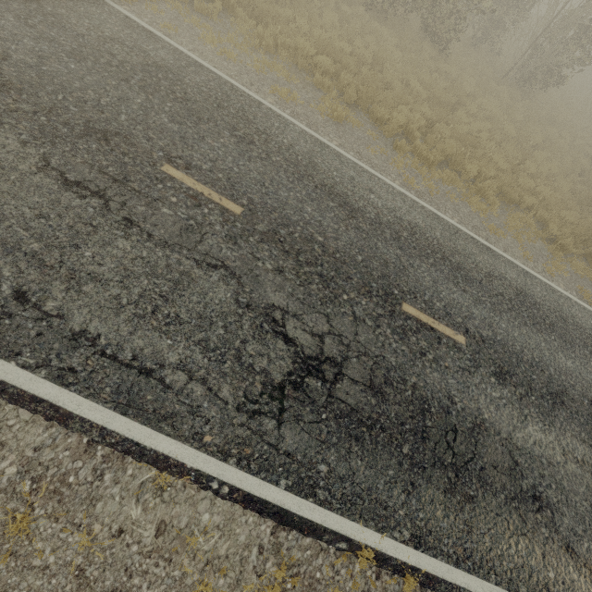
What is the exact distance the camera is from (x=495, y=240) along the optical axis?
862cm

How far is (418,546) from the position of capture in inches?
156

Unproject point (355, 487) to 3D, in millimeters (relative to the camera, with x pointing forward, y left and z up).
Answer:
(3988, -804, -2586)

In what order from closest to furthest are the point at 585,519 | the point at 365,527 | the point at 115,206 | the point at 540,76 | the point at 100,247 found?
the point at 365,527
the point at 100,247
the point at 115,206
the point at 585,519
the point at 540,76

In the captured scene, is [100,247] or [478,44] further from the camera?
[478,44]

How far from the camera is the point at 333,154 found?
7.29 m

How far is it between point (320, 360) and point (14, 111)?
19.8ft

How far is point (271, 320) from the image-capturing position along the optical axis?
455 cm

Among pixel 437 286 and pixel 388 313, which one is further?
pixel 437 286

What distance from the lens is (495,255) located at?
7.93 metres

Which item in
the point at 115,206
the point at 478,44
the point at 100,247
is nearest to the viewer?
the point at 100,247

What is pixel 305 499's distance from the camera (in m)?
3.73

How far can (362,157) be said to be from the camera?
796cm

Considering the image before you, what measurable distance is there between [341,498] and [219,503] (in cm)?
156

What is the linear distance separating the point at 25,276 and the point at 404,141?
9.29 meters

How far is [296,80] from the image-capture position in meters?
8.52

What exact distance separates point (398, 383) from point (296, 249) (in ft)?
9.42

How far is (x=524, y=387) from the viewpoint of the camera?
592cm

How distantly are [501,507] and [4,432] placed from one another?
6716mm

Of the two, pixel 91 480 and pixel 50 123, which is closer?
pixel 91 480

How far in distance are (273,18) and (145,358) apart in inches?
440

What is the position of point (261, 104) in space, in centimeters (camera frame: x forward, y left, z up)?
(713, 84, 463)
